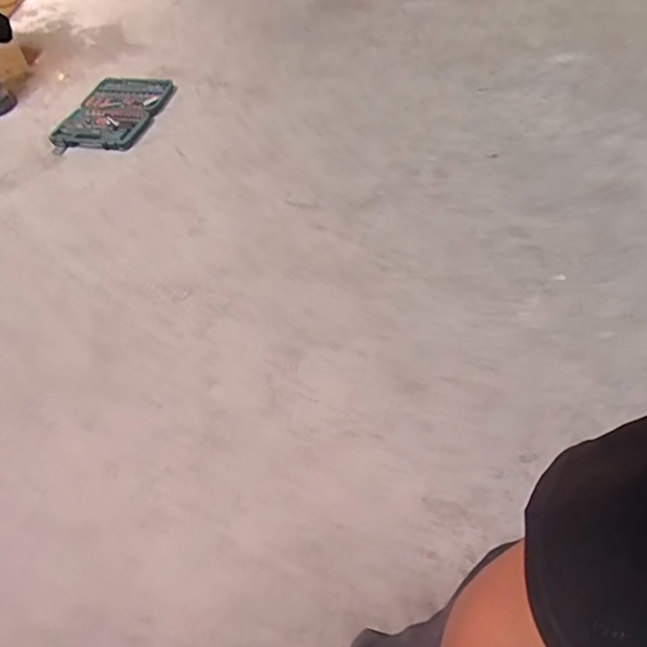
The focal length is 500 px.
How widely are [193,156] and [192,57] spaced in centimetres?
61.0

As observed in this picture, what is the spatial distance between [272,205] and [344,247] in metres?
0.234

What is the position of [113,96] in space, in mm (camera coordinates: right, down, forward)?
(-671, -726, 1595)

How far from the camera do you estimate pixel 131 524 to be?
828 millimetres

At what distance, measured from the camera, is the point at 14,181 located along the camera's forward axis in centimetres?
140.0

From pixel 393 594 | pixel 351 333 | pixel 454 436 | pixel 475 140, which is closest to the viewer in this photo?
pixel 393 594

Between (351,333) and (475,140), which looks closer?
(351,333)

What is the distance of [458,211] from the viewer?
1233 mm

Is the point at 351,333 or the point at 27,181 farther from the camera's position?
the point at 27,181

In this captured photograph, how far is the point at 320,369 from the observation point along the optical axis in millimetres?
992

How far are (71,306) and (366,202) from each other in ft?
2.454

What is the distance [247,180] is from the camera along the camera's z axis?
1.339 metres

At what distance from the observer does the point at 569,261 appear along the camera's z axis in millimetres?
1100

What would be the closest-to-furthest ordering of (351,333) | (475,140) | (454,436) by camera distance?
(454,436), (351,333), (475,140)

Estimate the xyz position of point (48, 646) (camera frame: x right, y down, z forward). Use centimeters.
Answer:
(-40.2, 47.3, 73.0)

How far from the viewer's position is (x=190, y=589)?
0.762m

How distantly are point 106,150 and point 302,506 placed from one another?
46.64 inches

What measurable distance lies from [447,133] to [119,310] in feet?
3.255

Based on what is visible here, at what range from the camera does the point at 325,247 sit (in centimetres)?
117.9

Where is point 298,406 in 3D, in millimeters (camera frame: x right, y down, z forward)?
(-48, 158, 944)

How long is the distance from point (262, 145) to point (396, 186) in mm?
419

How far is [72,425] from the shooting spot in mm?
925

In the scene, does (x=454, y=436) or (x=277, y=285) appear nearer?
(x=454, y=436)
